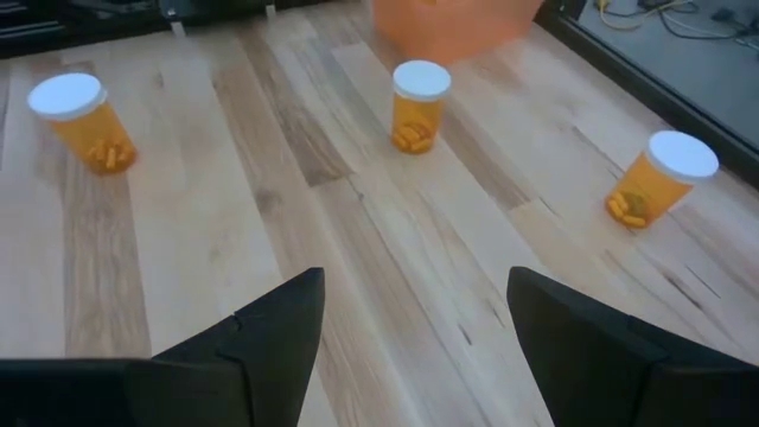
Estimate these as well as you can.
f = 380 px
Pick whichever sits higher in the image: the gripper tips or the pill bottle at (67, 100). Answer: the pill bottle at (67, 100)
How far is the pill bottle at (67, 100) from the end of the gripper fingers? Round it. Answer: 0.29 meters
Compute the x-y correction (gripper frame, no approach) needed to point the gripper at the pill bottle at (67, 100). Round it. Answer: left by 0.23 meters and up by 0.04 meters
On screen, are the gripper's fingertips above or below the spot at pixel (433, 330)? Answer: above
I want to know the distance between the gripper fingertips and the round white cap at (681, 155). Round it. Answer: 0.26 meters
